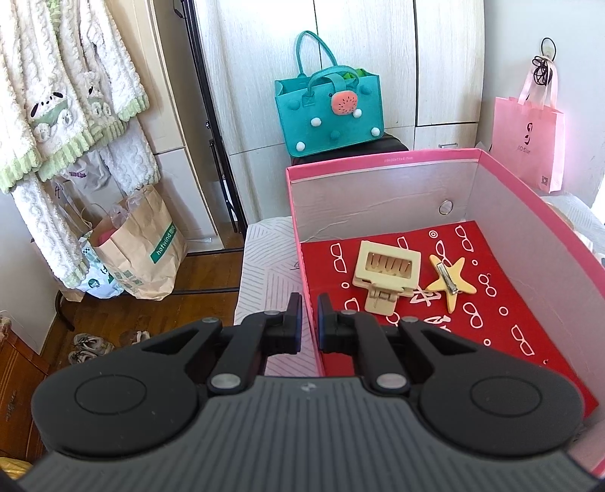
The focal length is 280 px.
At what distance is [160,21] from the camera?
0.68 m

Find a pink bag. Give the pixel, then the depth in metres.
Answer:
[529, 140], 0.675 metres

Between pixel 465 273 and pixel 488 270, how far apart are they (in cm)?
2.8

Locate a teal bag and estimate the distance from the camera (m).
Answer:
[329, 114], 0.720 m

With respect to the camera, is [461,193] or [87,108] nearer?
[461,193]

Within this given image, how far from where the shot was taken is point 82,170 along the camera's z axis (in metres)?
0.84

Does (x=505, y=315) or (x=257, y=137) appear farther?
(x=257, y=137)

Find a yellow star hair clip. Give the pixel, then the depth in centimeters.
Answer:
(452, 283), 22.1 centimeters

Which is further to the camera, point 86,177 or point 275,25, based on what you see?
point 86,177

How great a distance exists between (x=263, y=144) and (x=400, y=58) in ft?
1.88

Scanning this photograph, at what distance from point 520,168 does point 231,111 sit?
996 mm

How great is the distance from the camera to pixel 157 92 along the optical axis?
0.81 metres

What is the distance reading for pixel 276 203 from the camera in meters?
1.09

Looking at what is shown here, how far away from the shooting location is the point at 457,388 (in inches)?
2.06

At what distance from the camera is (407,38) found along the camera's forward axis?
2.480 feet

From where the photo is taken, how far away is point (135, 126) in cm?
82.4

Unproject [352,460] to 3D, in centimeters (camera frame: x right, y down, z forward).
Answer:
(0.9, 4.0, 3.8)

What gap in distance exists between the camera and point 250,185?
1017mm

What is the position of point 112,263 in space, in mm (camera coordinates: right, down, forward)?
(-628, 99, 770)

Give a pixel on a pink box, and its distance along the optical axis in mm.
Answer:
(382,161), 246 mm

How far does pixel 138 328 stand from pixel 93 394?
3.993 feet
